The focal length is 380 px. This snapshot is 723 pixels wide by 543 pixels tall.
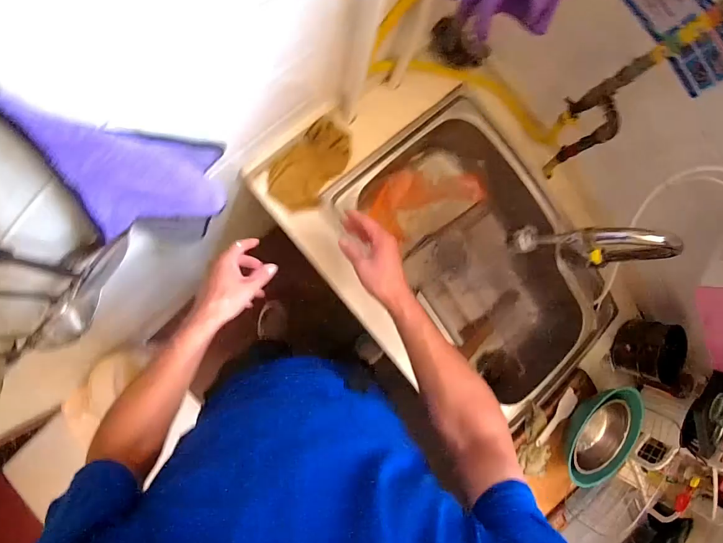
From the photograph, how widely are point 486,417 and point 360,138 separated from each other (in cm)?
54.8

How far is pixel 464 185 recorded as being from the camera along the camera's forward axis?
935 millimetres

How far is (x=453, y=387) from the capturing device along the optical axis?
0.444m

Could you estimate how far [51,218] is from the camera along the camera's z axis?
0.999 ft

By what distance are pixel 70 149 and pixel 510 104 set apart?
811 millimetres

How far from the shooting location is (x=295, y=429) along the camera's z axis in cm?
35.0

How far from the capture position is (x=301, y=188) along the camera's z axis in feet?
2.294

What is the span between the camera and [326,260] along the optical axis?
722 millimetres

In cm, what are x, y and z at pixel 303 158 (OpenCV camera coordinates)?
(-10.6, -21.2, 68.9)

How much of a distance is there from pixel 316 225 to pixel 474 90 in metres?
0.452

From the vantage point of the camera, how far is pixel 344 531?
228 mm

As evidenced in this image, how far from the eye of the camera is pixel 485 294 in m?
0.964

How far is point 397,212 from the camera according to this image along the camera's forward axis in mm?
909

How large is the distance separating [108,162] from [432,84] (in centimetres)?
68.8

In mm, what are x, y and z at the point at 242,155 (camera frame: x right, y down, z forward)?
(-195, -195, 592)

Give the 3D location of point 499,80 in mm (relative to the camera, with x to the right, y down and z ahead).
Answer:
(314, -401, 711)
